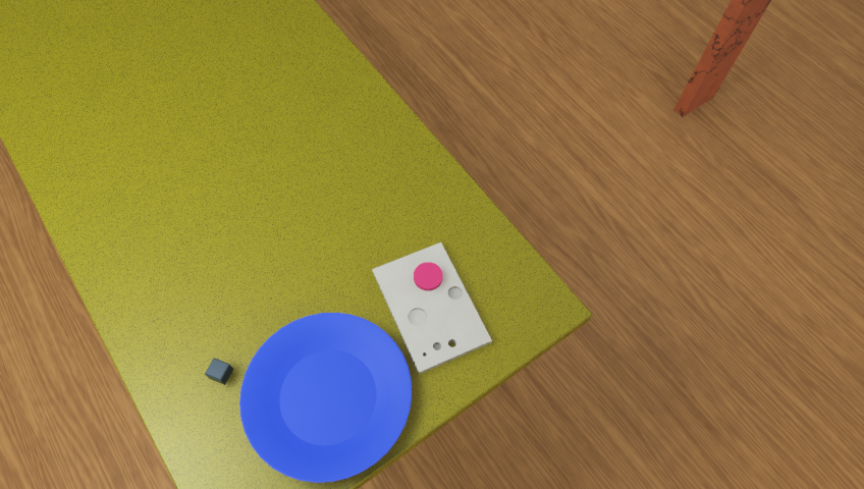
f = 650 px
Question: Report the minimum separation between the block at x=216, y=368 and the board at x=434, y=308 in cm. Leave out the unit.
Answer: 24.2

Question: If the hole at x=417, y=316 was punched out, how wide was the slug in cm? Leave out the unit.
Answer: 2.8

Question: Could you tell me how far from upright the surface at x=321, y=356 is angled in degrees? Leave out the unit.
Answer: 89

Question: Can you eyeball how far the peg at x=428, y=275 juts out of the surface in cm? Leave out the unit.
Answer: 0.8

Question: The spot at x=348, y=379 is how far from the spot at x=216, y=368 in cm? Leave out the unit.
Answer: 18.7

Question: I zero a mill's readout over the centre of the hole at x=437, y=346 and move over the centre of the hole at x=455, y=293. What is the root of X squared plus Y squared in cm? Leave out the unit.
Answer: 9.0

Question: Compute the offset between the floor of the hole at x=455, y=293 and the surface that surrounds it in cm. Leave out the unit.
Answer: 0.7

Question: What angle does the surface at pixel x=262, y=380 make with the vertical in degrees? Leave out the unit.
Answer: 64

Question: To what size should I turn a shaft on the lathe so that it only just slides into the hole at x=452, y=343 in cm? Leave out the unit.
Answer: 1.2

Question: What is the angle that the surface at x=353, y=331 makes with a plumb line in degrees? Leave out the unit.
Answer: 64

